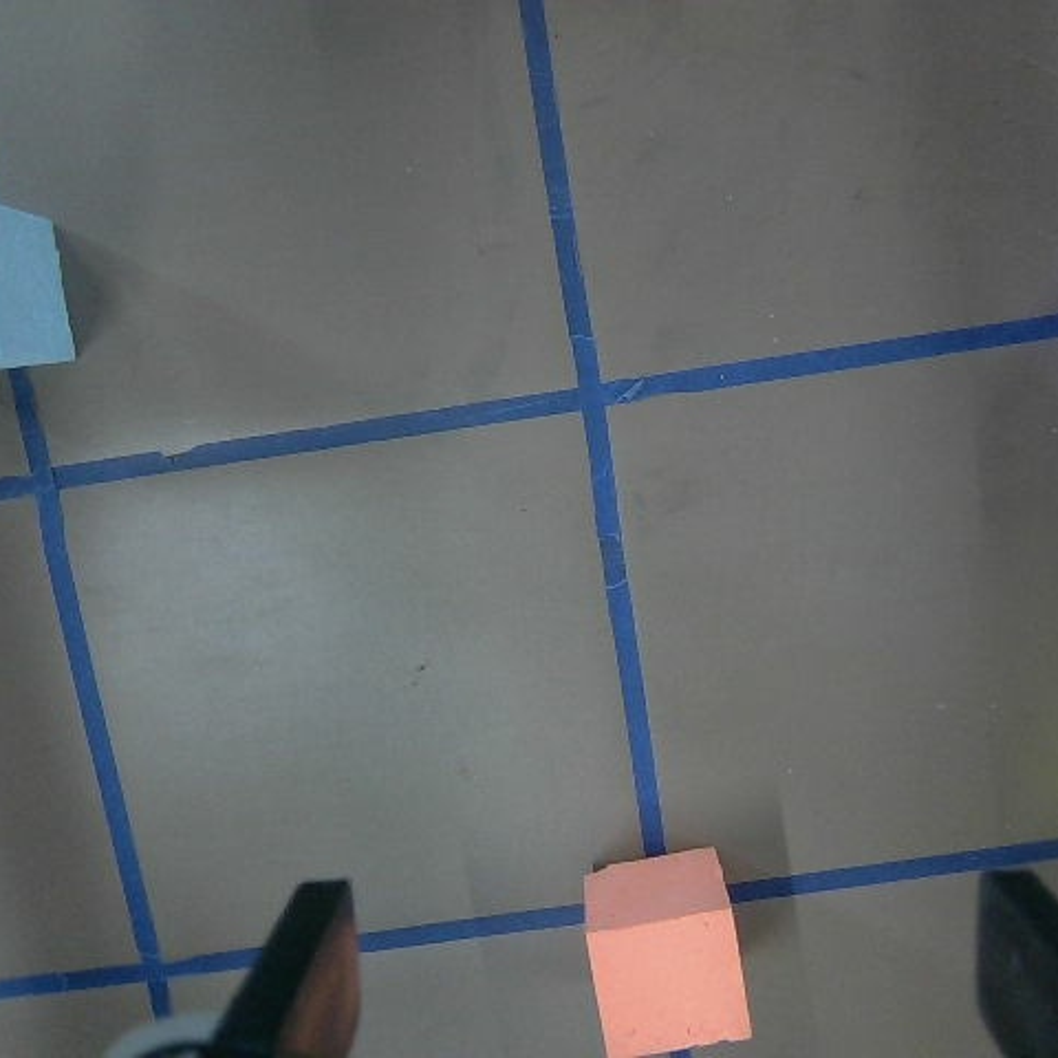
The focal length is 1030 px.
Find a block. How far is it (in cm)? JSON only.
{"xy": [660, 926], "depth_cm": 40.6}
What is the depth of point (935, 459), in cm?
43.6
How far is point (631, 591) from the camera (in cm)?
44.6
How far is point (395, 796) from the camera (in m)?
0.46
